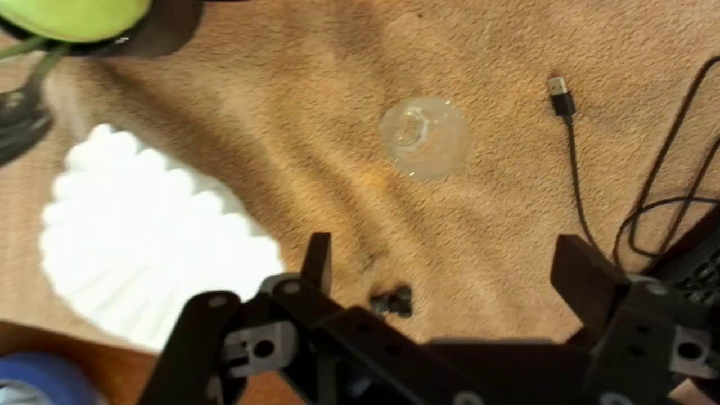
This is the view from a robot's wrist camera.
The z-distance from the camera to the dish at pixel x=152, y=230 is 24 cm.
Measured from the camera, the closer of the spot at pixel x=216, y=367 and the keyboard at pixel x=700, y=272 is the spot at pixel x=216, y=367.
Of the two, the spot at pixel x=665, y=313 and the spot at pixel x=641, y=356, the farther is the spot at pixel x=665, y=313.
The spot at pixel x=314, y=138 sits 30 cm from the camera.
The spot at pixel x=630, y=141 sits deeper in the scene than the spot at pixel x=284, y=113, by 5 cm.
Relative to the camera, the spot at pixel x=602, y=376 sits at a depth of 7 cm.
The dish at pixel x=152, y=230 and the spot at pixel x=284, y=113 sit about 11 cm from each other.
